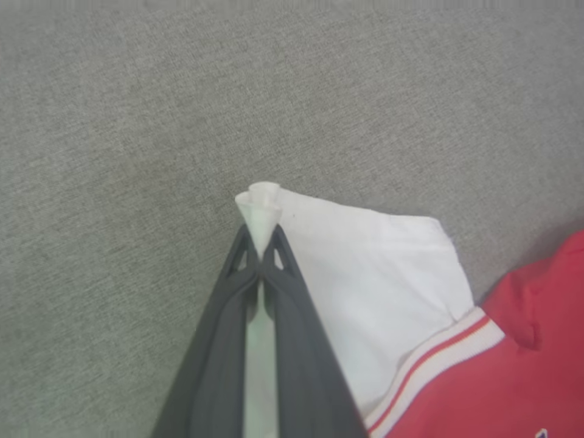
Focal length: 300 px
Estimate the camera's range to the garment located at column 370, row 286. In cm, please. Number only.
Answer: 15.7
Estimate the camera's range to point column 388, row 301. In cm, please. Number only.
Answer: 15.9
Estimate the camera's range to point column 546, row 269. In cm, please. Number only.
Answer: 18.8
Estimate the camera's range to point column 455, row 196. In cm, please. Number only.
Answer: 18.1
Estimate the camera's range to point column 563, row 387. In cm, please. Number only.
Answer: 18.5
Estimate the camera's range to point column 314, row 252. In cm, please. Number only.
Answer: 15.1
